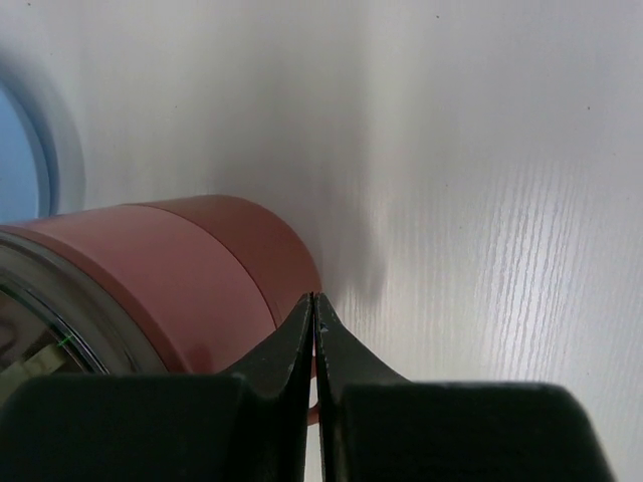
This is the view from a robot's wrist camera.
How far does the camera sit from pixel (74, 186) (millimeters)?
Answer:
309 mm
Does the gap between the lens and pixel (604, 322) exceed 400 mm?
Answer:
no
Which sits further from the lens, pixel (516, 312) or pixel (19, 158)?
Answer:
pixel (19, 158)
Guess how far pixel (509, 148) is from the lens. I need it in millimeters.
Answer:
225 mm
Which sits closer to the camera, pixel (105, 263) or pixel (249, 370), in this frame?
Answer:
pixel (249, 370)
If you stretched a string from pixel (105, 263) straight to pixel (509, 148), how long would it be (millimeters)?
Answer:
213 mm
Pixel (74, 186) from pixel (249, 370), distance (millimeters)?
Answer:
301 mm
